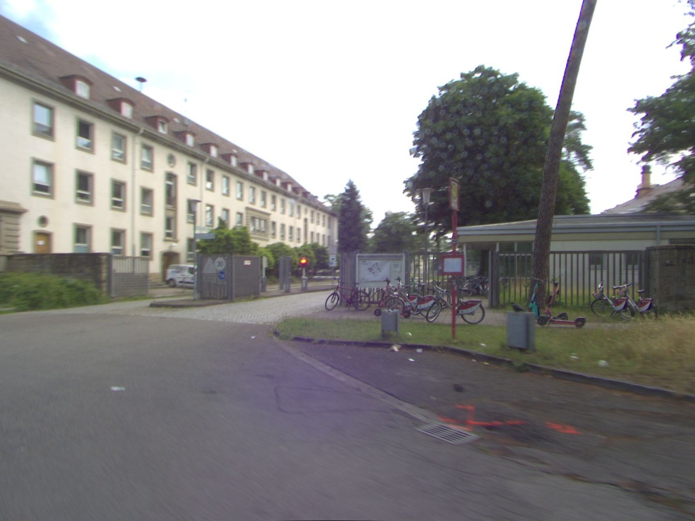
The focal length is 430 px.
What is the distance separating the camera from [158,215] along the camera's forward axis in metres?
35.3

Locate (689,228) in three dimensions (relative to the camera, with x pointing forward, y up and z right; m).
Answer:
(22.01, 1.53, 16.93)

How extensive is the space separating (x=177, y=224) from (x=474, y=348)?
3469cm

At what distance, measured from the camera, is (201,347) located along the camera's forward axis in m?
8.59

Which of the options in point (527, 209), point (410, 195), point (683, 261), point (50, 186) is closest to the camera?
point (683, 261)

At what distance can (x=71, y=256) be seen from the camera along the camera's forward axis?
22.3 meters

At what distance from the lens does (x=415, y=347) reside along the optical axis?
8798 mm

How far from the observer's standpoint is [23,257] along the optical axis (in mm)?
23377

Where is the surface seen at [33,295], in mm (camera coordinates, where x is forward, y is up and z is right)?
(17736, -1455, -13507)

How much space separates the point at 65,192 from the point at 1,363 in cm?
2463

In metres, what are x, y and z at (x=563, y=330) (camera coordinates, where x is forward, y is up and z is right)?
(10.75, -1.67, 5.30)

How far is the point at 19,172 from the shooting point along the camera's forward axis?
24021mm

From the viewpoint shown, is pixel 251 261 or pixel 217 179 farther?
pixel 217 179

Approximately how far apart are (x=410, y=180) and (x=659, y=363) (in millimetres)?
32345

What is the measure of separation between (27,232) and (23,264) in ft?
7.14

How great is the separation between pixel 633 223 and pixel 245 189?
125ft

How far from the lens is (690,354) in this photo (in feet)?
22.8

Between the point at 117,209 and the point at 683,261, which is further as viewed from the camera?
the point at 117,209

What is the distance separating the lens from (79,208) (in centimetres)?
2791

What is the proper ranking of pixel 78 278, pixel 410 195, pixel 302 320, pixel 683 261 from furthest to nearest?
pixel 410 195 → pixel 78 278 → pixel 683 261 → pixel 302 320

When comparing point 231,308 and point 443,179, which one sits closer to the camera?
point 231,308

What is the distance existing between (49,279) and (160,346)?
1413 centimetres

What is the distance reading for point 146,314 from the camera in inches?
543
